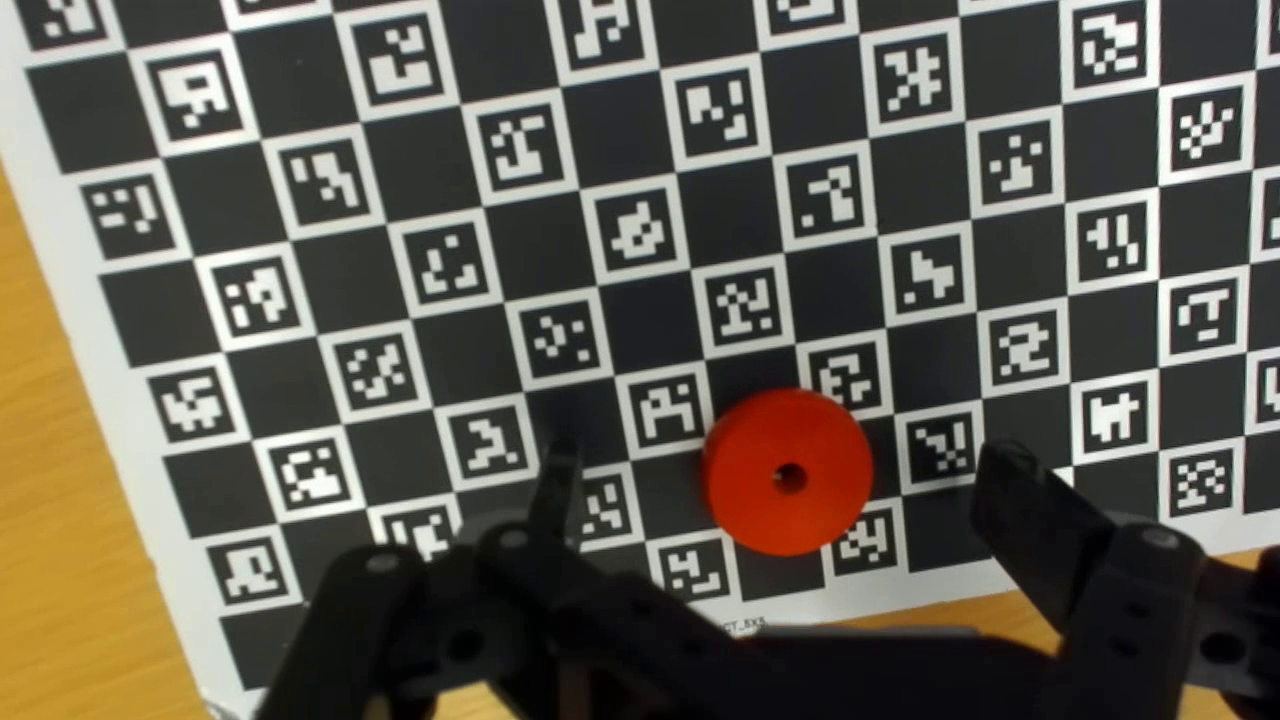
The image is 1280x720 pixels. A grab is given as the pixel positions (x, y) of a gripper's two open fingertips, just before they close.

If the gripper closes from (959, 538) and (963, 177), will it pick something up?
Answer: No

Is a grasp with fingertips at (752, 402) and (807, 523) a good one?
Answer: No

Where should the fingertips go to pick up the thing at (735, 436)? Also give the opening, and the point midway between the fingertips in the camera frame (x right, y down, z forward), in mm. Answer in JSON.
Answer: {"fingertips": [[667, 530], [898, 395]], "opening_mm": 59, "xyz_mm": [31, 22, 163]}

